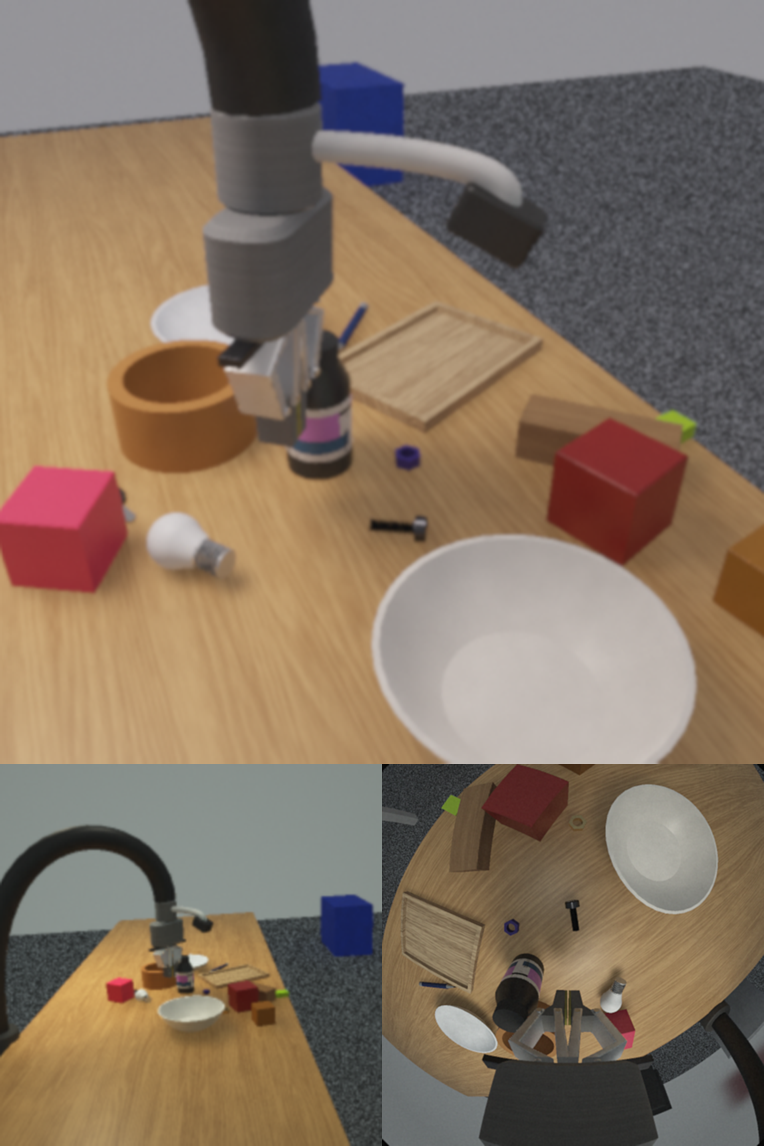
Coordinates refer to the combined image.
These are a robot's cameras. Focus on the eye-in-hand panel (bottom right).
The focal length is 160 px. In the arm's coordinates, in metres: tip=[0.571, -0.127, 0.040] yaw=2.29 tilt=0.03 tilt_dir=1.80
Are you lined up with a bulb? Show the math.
Bulb: at (613, 996)
Going straight down, the gripper lands at: (567, 970)
Offset right in the picture ≈ 0.059 m
Offset up in the picture ≈ -0.025 m
Picture right, in the arm's axes = (cos(yaw), sin(yaw)) = (cos(2.29), sin(2.29)) = (-0.659, 0.752)
Picture up, in the arm's axes = (-sin(yaw), cos(yaw)) = (-0.752, -0.659)
Move = offset right * picture right + offset up * picture up = 0.059 * (-0.659, 0.752) + (-0.025) * (-0.752, -0.659) = (-0.020, 0.061) m
New position = tip + move = (0.571, -0.127) + (-0.020, 0.061) = (0.551, -0.066) m
Length of the move = sqrt((-0.020)^2 + 0.061^2) = 0.064 m
Lined up (within 0.02 m)? 0.064 >= 0.02, so no
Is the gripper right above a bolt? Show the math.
Bolt: at (573, 912)
Going straight down, the gripper lands at: (567, 970)
Offset right in the picture ≈ 0.006 m
Offset up in the picture ≈ 0.075 m
Picture right, in the arm's axes = (cos(yaw), sin(yaw)) = (cos(2.29), sin(2.29)) = (-0.659, 0.752)
Picture up, in the arm's axes = (-sin(yaw), cos(yaw)) = (-0.752, -0.659)
Move = offset right * picture right + offset up * picture up = 0.006 * (-0.659, 0.752) + 0.075 * (-0.752, -0.659) = (-0.060, -0.045) m
New position = tip + move = (0.571, -0.127) + (-0.060, -0.045) = (0.511, -0.172) m
Length of the move = sqrt((-0.060)^2 + (-0.045)^2) = 0.075 m
Lined up (within 0.02 m)? 0.075 >= 0.02, so no
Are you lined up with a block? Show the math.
Block: at (623, 1025)
Going straight down, the gripper lands at: (567, 970)
Offset right in the picture ≈ 0.081 m
Offset up in the picture ≈ -0.076 m
Picture right, in the arm's axes = (cos(yaw), sin(yaw)) = (cos(2.29), sin(2.29)) = (-0.659, 0.752)
Picture up, in the arm's axes = (-sin(yaw), cos(yaw)) = (-0.752, -0.659)
Move = offset right * picture right + offset up * picture up = 0.081 * (-0.659, 0.752) + (-0.076) * (-0.752, -0.659) = (0.004, 0.111) m
New position = tip + move = (0.571, -0.127) + (0.004, 0.111) = (0.575, -0.016) m
Length of the move = sqrt(0.004^2 + 0.111^2) = 0.111 m
Lined up (within 0.02 m)? 0.111 >= 0.02, so no
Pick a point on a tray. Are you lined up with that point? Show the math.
Tray: at (441, 940)
Going straight down, the gripper lands at: (567, 970)
Offset right in the picture ≈ -0.179 m
Offset up in the picture ≈ 0.045 m
Picture right, in the arm's axes = (cos(yaw), sin(yaw)) = (cos(2.29), sin(2.29)) = (-0.659, 0.752)
Picture up, in the arm's axes = (-sin(yaw), cos(yaw)) = (-0.752, -0.659)
Move = offset right * picture right + offset up * picture up = -0.179 * (-0.659, 0.752) + 0.045 * (-0.752, -0.659) = (0.084, -0.164) m
New position = tip + move = (0.571, -0.127) + (0.084, -0.164) = (0.655, -0.291) m
Length of the move = sqrt(0.084^2 + (-0.164)^2) = 0.184 m
Lined up (within 0.02 m)? 0.184 >= 0.02, so no
